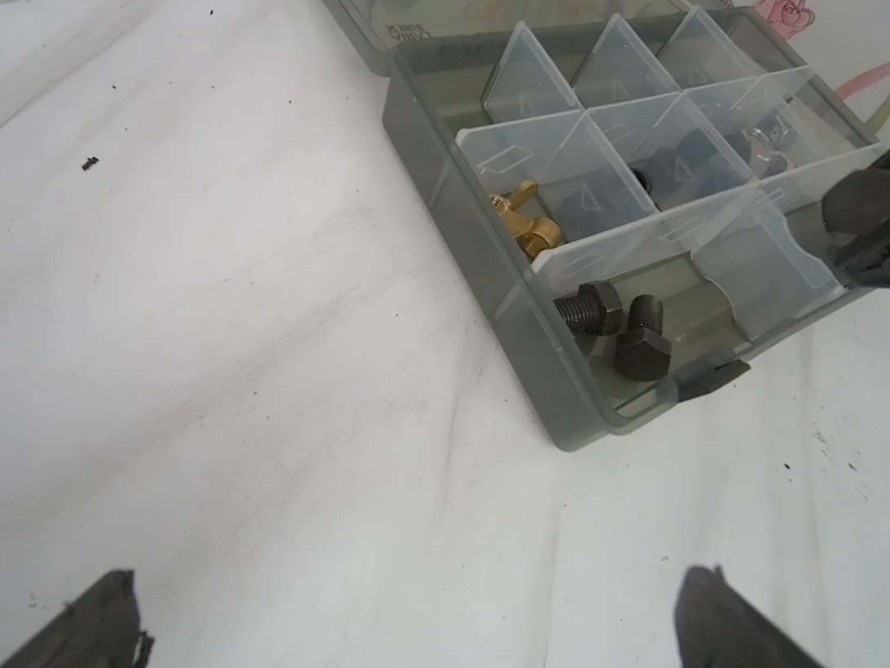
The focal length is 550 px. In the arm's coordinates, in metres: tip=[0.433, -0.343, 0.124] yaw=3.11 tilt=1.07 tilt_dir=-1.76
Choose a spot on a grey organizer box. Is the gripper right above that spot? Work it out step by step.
Grey organizer box: pixel (675, 94)
Where the gripper would land: (324, 635)
Error right in the image ≈ 0.161 m
Error up in the image ≈ 0.231 m
Image right, in the arm's axes = (cos(yaw), sin(yaw)) = (cos(3.11), sin(3.11)) = (-1.000, 0.032)
Image up, in the arm's axes = (-sin(yaw), cos(yaw)) = (-0.032, -1.000)
Move = error right × image right + error up × image up = 0.161 × (-1.000, 0.032) + 0.231 × (-0.032, -1.000) = (-0.168, -0.226) m
New position = tip + move = (0.433, -0.343) + (-0.168, -0.226) = (0.265, -0.569) m
Distance to move = √((-0.168)² + (-0.226)²) = 0.282 m
Lined up (within 0.02 m)? 0.282 ≥ 0.02, so no
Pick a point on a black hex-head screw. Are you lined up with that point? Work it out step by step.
Black hex-head screw: pixel (642, 353)
Where the gripper would land: (324, 635)
Error right in the image ≈ 0.134 m
Error up in the image ≈ 0.104 m
Image right, in the arm's axes = (cos(yaw), sin(yaw)) = (cos(3.11), sin(3.11)) = (-1.000, 0.032)
Image up, in the arm's axes = (-sin(yaw), cos(yaw)) = (-0.032, -1.000)
Move = error right × image right + error up × image up = 0.134 × (-1.000, 0.032) + 0.104 × (-0.032, -1.000) = (-0.137, -0.100) m
New position = tip + move = (0.433, -0.343) + (-0.137, -0.100) = (0.296, -0.443) m
Distance to move = √((-0.137)² + (-0.100)²) = 0.170 m
Lined up (within 0.02 m)? 0.170 ≥ 0.02, so no
